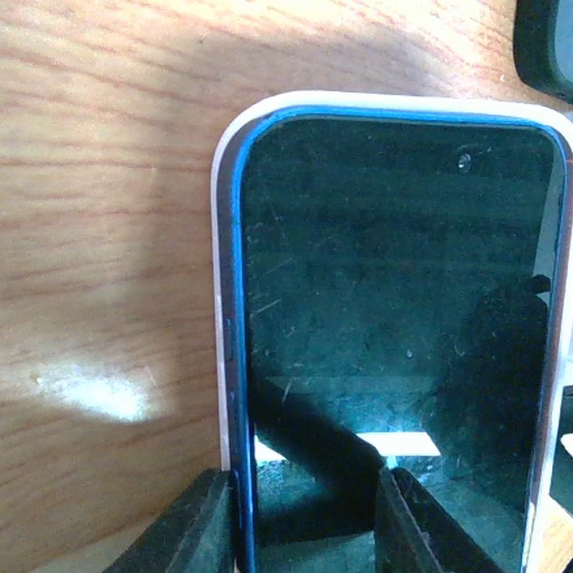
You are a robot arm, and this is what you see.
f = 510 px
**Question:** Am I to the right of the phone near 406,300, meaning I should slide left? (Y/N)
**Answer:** N

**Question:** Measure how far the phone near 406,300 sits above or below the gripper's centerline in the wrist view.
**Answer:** Up by 3.5 centimetres

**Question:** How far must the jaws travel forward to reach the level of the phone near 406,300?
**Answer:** 1.3 centimetres

